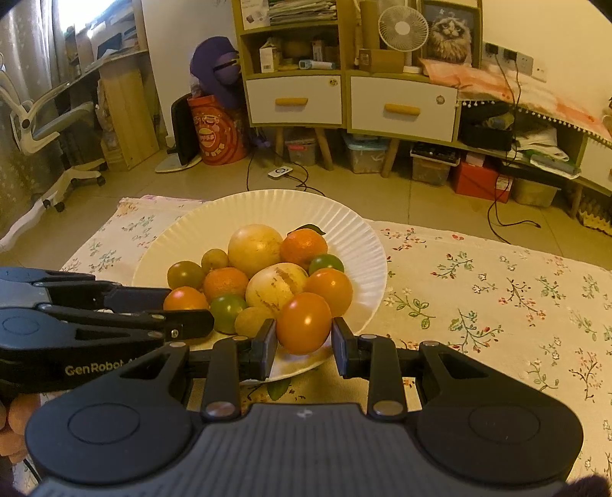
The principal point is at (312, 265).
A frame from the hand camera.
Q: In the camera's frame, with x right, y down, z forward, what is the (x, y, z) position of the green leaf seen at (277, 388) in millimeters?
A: (-18, 89, 182)
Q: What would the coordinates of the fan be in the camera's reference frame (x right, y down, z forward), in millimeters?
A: (342, -805, 688)
